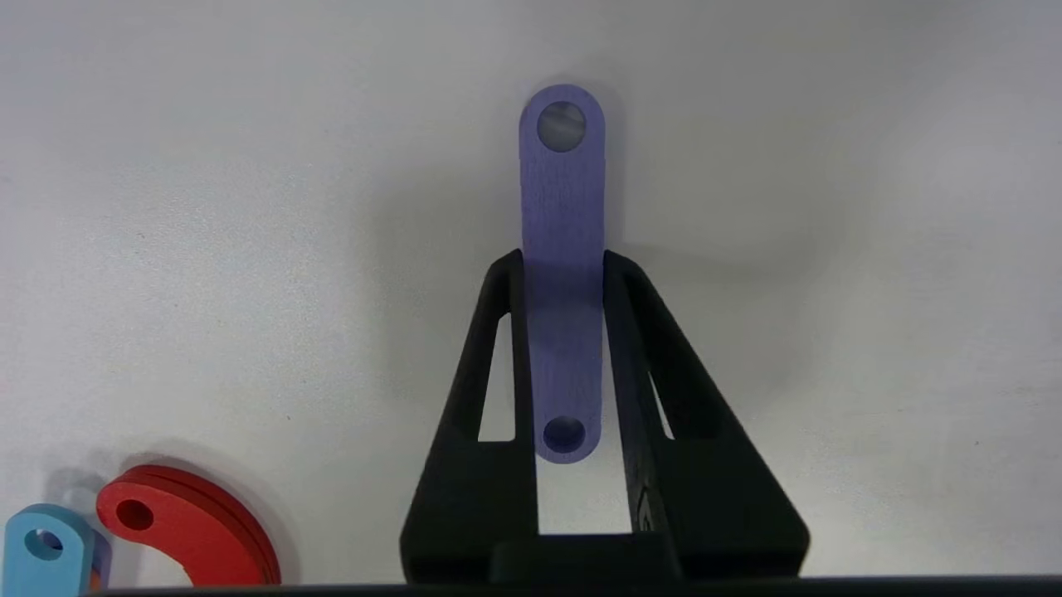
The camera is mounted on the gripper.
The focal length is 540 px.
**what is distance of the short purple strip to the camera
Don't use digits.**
One hundred seven millimetres

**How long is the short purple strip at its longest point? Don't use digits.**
Eighty-one millimetres

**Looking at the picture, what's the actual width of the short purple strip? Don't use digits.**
Sixteen millimetres

